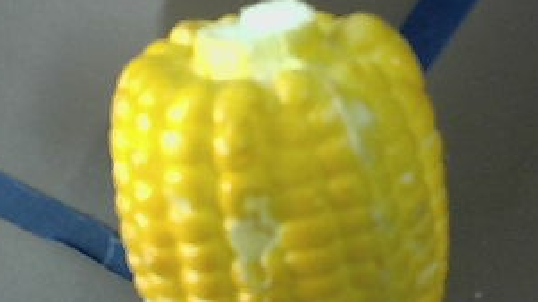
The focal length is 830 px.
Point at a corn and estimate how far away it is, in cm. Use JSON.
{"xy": [277, 147], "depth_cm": 11.1}
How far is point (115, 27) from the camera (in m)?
0.166
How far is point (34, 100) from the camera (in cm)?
17.2
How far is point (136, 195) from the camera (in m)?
0.119
